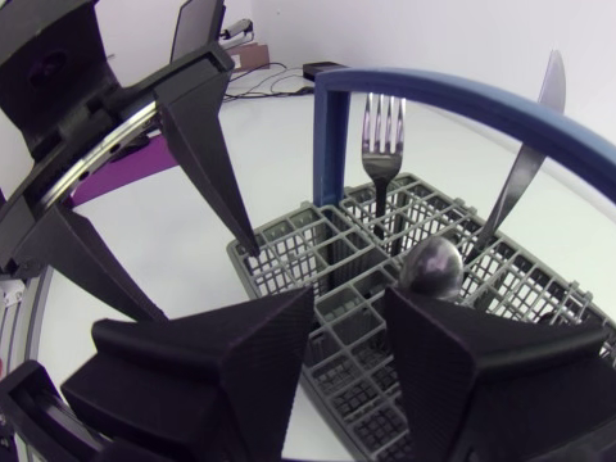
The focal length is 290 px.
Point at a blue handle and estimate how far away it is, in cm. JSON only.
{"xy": [329, 154], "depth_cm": 16.4}
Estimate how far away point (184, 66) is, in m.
0.109
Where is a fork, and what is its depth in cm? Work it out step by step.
Location: (383, 127)
Edges: (362, 155), (401, 157)
Apparent span = √((401 - 362)² + (157 - 155)²) = 39 px
True span ≈ 2.2 cm
Depth = focal length × true span / apparent span = 290 × 2.2 / 39 = 16.4 cm
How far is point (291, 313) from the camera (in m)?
0.075
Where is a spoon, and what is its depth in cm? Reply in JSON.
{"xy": [431, 268], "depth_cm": 9.9}
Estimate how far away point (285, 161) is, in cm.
49.0
